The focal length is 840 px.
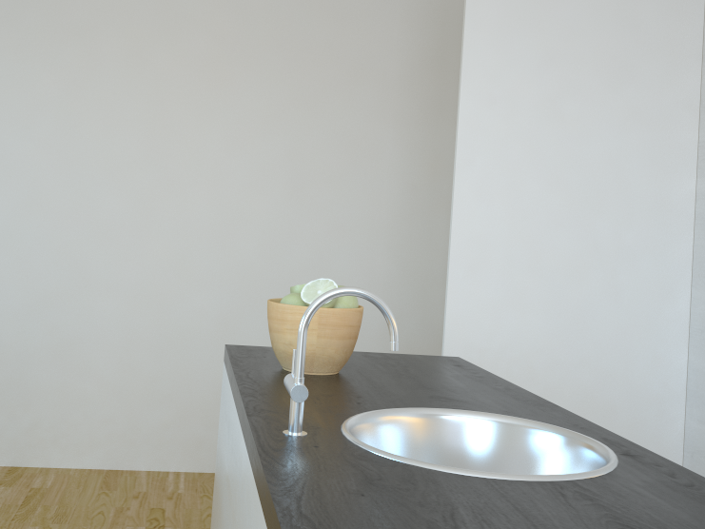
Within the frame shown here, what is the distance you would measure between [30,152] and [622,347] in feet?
9.42

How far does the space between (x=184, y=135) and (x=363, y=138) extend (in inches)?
36.9

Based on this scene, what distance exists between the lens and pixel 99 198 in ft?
13.7

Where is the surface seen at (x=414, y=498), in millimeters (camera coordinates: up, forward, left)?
(-261, 980, -69)

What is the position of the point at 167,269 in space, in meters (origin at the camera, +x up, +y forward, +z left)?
(-0.03, 4.24, 0.93)

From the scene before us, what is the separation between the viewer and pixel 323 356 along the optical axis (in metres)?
1.73

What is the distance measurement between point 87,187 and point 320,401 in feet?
9.90

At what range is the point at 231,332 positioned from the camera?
14.2 feet

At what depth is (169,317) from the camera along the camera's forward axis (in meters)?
4.26

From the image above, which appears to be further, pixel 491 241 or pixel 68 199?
pixel 68 199

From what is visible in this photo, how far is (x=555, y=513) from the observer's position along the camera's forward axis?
970mm

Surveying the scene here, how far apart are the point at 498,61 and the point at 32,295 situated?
252 cm

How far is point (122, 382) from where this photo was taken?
4.23 m

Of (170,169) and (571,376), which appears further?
(170,169)

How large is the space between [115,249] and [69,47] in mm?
1045

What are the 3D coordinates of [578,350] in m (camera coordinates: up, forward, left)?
(-0.32, 3.22, -0.84)

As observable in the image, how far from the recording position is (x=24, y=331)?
4.12 meters

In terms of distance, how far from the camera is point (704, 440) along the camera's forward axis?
3192mm

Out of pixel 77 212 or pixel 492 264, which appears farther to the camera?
pixel 77 212

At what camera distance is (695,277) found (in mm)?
3277

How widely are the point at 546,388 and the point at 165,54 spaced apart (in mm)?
2466
